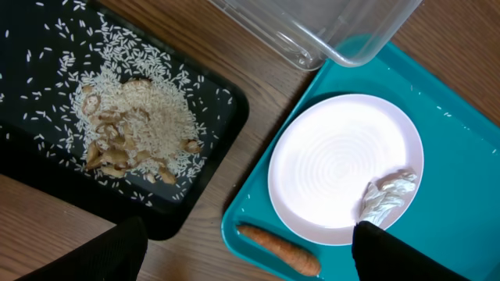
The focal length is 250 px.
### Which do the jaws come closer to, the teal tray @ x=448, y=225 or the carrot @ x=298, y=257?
the carrot

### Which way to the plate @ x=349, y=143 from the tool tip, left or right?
right

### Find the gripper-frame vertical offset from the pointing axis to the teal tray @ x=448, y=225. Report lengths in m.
down by 0.185 m

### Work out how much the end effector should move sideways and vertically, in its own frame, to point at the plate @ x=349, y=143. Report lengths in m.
right by 0.116 m; down by 0.061 m

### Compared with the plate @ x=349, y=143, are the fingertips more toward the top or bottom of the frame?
bottom

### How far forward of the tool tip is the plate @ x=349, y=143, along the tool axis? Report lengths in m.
0.196 m

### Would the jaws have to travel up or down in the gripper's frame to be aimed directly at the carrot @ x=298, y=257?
down

